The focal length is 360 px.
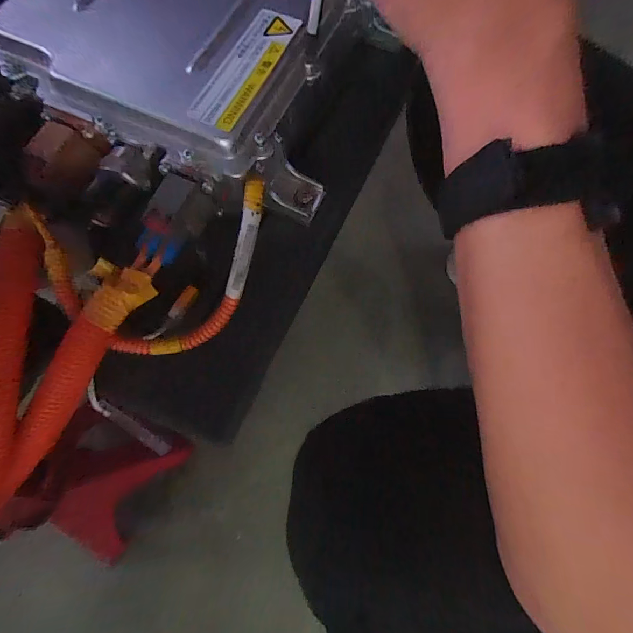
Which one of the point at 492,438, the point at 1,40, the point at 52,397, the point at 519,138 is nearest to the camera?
the point at 519,138

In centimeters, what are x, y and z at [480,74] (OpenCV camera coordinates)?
(6.7, -9.9, 14.9)

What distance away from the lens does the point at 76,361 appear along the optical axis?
211 millimetres

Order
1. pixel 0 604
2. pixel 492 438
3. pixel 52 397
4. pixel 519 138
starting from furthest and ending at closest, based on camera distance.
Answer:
pixel 0 604, pixel 52 397, pixel 492 438, pixel 519 138

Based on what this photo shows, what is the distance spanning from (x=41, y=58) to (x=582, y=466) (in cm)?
36.7

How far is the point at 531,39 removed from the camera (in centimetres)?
13.9

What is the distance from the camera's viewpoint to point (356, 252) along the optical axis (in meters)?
0.63

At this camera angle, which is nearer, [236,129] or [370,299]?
[236,129]

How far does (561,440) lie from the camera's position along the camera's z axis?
15.4cm

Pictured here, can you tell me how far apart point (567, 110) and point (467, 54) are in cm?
4.7

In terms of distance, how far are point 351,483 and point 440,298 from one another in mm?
438

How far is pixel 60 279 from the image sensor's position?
210 mm

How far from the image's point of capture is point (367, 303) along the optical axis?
2.116ft

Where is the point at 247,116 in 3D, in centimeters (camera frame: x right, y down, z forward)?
(-4.1, -11.8, 21.5)

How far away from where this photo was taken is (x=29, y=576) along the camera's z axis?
47.8 centimetres

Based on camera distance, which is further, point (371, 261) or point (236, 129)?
point (371, 261)

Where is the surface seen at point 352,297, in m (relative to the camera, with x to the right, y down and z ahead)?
(0.064, -0.033, 0.643)

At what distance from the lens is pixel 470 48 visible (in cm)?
14.8

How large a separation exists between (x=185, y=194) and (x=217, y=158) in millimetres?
28

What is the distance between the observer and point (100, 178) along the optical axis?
8.41 inches

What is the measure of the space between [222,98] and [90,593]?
2.069 feet
